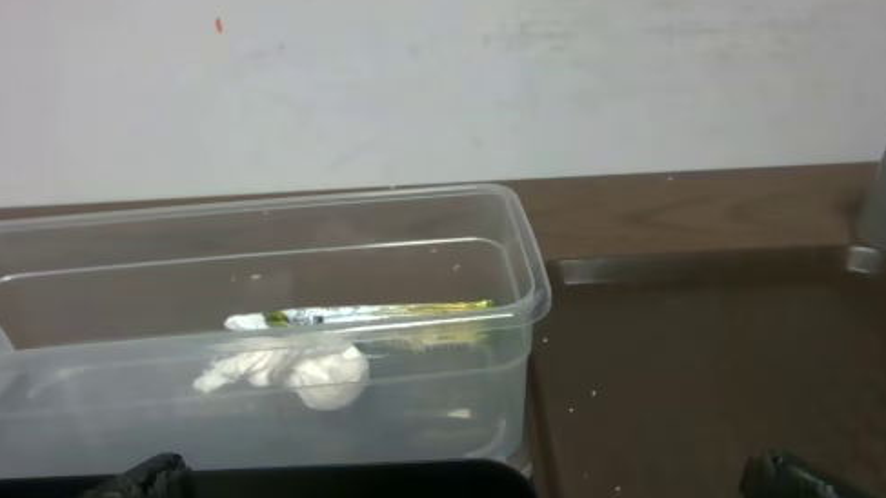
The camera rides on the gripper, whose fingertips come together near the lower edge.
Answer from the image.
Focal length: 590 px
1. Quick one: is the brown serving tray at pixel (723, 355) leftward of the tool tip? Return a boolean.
false
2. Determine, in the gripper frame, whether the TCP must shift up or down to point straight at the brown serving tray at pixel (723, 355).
down
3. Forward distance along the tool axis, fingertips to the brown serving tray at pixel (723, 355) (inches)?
9 inches
